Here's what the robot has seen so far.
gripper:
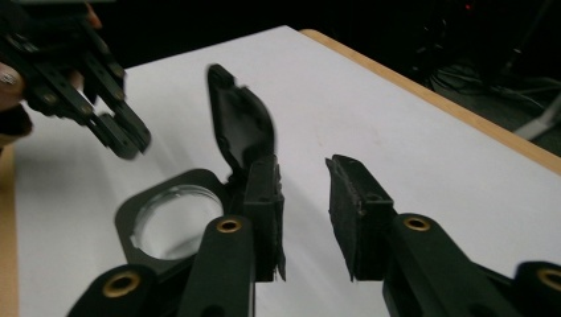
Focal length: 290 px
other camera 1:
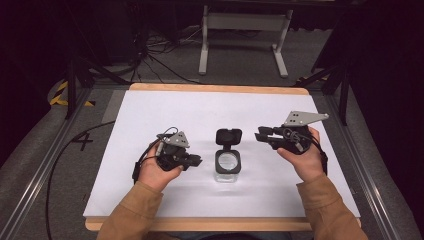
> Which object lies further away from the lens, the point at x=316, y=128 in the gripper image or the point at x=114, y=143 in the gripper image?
the point at x=316, y=128 in the gripper image
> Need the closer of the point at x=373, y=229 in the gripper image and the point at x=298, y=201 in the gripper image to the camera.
the point at x=373, y=229 in the gripper image
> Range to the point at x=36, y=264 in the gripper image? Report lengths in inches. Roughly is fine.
10 in
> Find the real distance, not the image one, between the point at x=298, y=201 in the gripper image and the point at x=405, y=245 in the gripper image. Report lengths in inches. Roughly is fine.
9 in
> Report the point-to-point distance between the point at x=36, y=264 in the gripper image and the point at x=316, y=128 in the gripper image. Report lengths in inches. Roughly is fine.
13 in
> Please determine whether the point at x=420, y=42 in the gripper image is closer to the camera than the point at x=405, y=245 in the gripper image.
no
